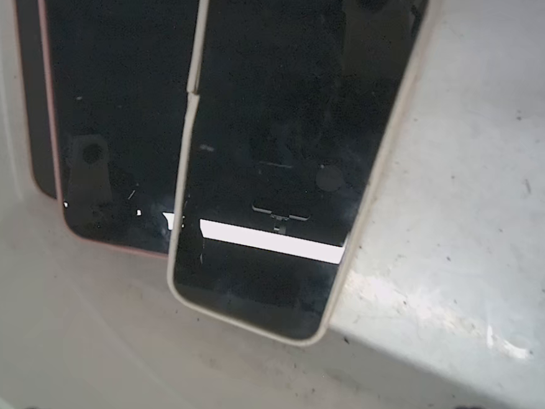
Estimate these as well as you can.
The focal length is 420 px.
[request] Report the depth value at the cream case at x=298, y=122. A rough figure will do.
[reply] 159 mm
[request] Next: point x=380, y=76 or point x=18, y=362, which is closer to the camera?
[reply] point x=380, y=76
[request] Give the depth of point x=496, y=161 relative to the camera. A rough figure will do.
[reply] 144 mm
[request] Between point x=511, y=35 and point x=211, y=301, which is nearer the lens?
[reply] point x=511, y=35
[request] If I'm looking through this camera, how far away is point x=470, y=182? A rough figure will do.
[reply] 150 mm
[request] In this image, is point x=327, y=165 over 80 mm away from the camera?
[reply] yes
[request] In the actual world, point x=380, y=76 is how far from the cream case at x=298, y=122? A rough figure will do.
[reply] 34 mm
